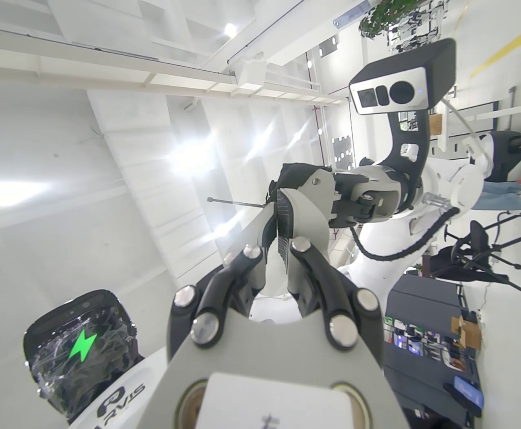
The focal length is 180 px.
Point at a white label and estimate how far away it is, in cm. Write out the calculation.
Pixel: (236, 401)
Edge pixels: (203, 400), (349, 400)
Apparent size = 349 - 203 = 146 px
Physical size: about 3.6 cm
Depth = focal length * physical size / apparent size = 180 * 3.6 / 146 = 4.4 cm
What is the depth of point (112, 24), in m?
3.173
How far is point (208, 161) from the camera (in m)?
5.072
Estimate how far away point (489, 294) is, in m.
2.730
